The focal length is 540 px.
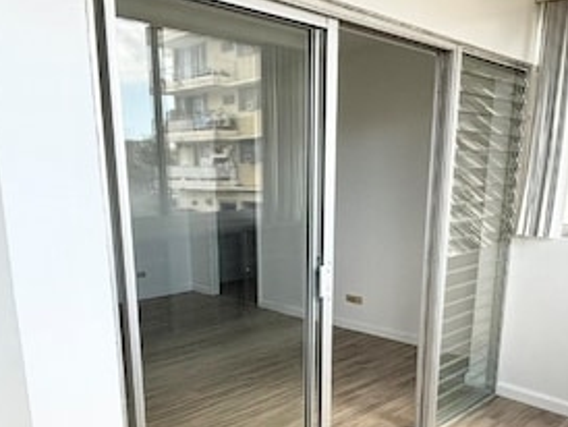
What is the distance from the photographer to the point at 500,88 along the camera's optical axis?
3.22 m

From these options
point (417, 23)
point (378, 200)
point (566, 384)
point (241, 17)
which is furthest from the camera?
point (378, 200)

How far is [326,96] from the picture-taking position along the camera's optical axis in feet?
7.01

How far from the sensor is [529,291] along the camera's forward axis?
3.32 metres

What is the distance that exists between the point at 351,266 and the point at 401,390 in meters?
1.57

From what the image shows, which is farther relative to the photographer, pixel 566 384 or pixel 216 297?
pixel 566 384

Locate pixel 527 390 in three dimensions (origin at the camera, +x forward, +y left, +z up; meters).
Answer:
(3.34, -1.59, -1.17)

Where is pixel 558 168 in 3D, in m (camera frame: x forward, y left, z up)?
(3.08, -1.53, 0.22)

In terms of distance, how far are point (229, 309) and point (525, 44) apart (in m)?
2.25

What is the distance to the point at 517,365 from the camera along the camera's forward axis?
3389mm

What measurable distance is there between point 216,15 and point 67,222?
88cm

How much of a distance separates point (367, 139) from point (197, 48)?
3071mm

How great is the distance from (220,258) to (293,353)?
21.4 inches

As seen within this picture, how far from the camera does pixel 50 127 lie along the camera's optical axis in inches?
53.4

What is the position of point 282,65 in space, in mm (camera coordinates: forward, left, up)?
(2158, 3, 529)

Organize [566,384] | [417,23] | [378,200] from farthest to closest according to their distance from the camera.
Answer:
[378,200] > [566,384] > [417,23]

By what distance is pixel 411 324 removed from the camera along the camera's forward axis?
14.7 feet

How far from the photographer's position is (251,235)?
2.23 meters

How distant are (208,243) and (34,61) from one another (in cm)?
94

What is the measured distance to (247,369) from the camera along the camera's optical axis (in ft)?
7.55

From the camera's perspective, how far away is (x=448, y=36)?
2614 millimetres

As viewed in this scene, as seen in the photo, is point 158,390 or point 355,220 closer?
point 158,390
